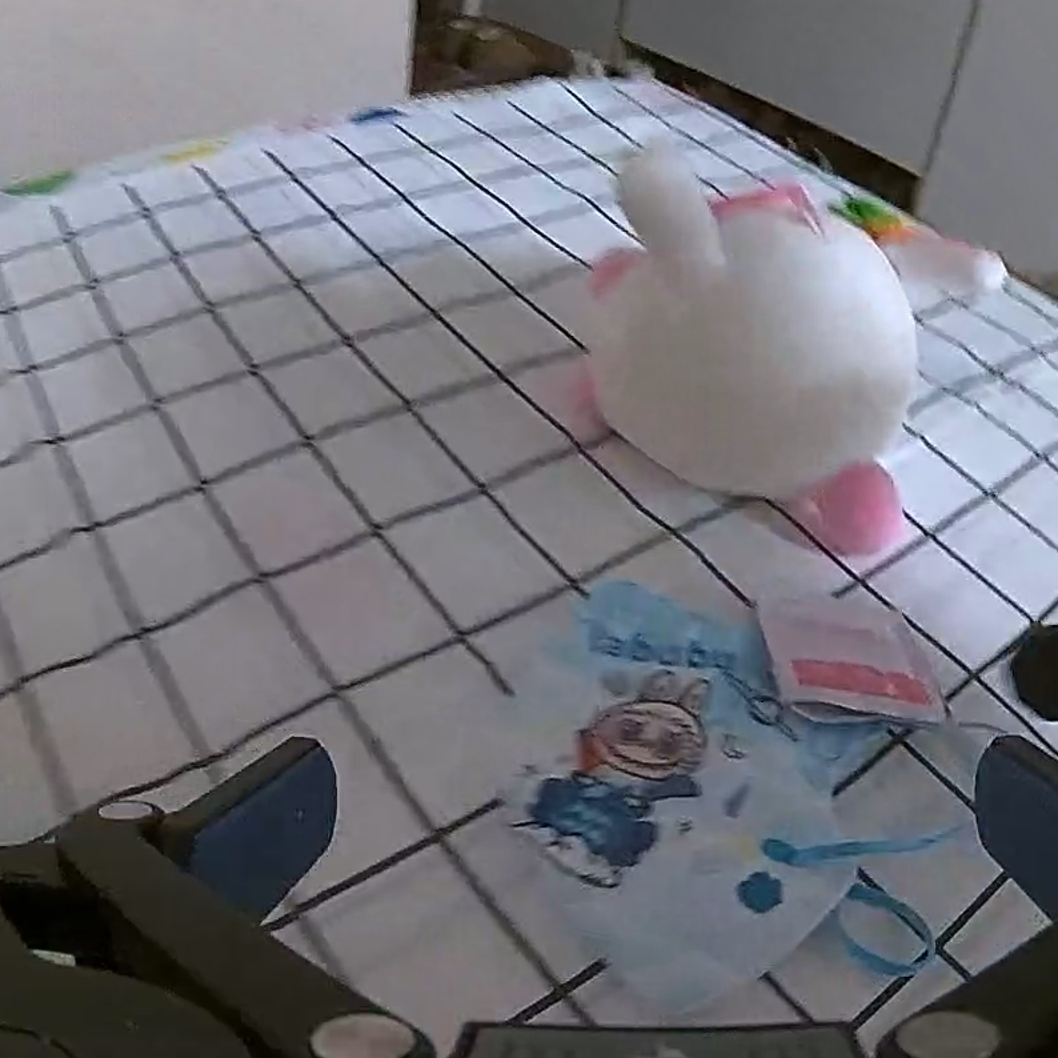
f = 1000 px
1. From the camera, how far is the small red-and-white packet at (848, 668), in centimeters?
about 26.5 centimeters
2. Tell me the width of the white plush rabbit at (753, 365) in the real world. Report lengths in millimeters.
about 107 millimeters
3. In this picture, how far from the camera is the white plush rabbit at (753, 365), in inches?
about 10.9 inches
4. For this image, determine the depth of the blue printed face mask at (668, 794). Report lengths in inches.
about 9.0 inches
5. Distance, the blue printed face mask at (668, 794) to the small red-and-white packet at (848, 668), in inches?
about 2.6 inches
